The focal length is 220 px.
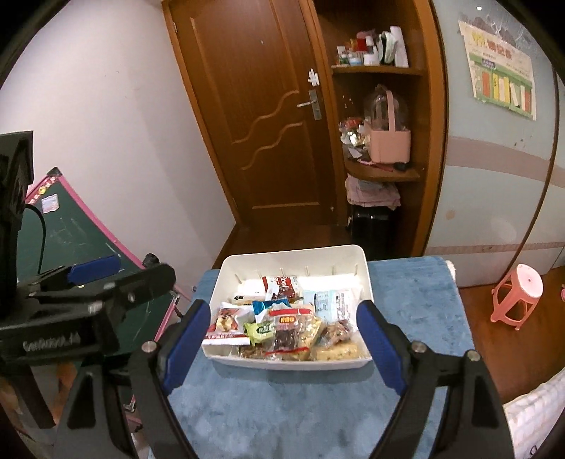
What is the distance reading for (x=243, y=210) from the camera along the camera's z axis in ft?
5.70

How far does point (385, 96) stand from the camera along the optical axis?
593 millimetres

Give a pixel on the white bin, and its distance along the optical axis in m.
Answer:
(293, 365), 0.308 m

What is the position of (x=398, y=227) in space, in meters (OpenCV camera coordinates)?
(0.626, -0.084, 1.052)

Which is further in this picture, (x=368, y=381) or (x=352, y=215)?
(x=352, y=215)

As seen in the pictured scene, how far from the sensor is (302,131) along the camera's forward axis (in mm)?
1208

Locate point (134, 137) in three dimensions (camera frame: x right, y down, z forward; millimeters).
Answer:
(-722, -514, 775)

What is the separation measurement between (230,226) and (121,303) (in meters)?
1.69

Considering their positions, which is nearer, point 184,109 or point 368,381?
point 368,381

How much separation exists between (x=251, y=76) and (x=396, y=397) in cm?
150.1

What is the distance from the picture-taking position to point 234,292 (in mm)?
508

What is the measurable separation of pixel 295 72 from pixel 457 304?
50.82 inches

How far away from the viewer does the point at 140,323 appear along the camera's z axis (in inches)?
22.59

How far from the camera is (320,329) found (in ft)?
1.15

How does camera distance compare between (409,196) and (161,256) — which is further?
(161,256)

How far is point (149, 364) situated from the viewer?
0.07 meters

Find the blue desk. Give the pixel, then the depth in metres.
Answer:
(283, 399), 0.314 metres

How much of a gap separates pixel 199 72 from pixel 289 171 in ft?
3.10

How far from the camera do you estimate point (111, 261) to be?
161mm
